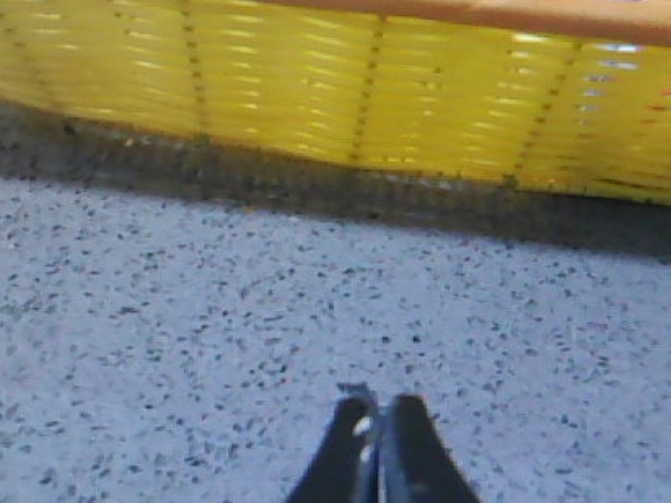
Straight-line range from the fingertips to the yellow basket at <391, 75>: 10.5 cm.
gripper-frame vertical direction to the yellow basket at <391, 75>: Up.
